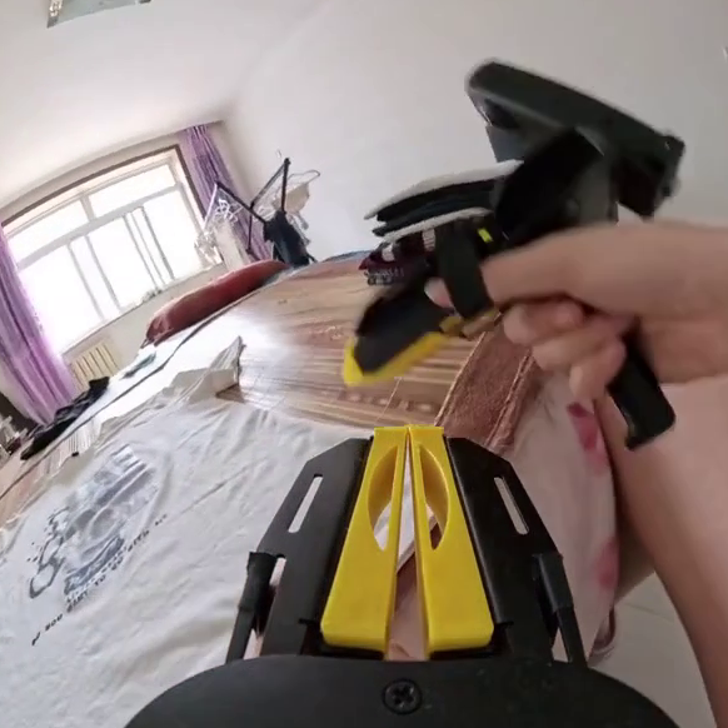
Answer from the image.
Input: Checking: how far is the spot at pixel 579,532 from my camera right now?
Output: 205 mm
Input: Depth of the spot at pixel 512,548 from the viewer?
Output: 69 mm
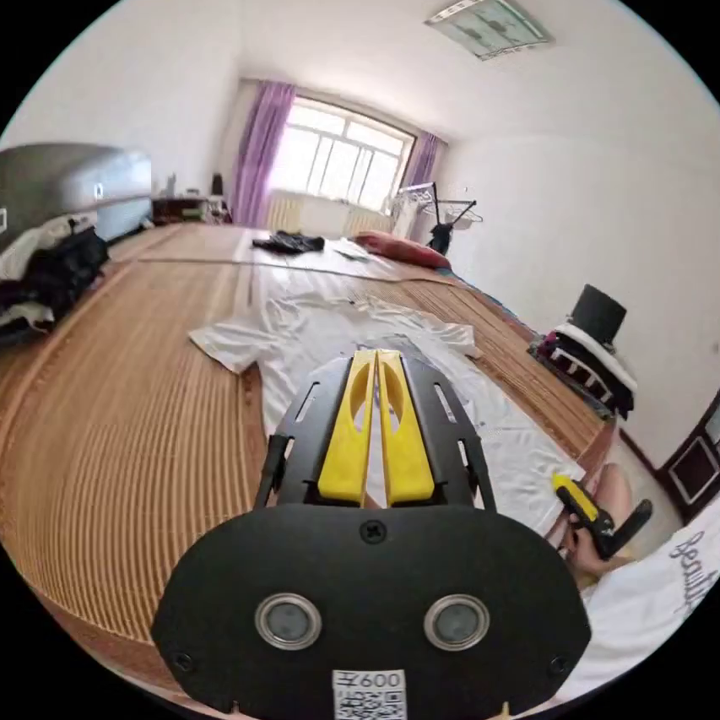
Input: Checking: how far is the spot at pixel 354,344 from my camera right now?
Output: 615 mm
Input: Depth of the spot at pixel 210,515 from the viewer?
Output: 221 mm
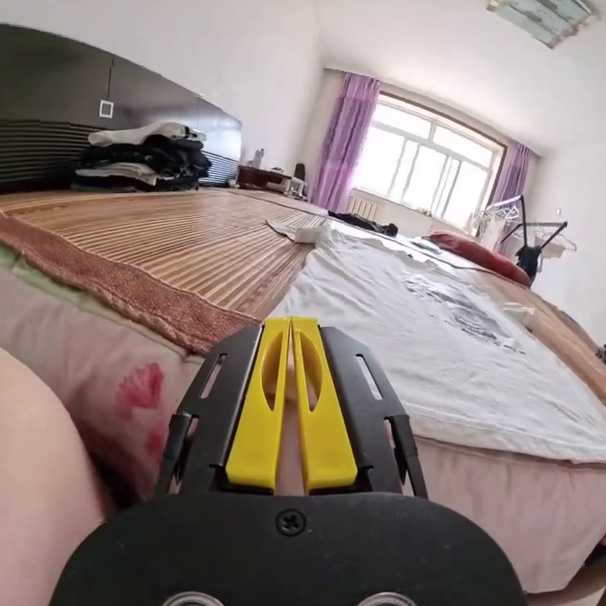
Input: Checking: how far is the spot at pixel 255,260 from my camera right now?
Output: 420 mm
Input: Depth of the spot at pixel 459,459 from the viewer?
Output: 160 mm
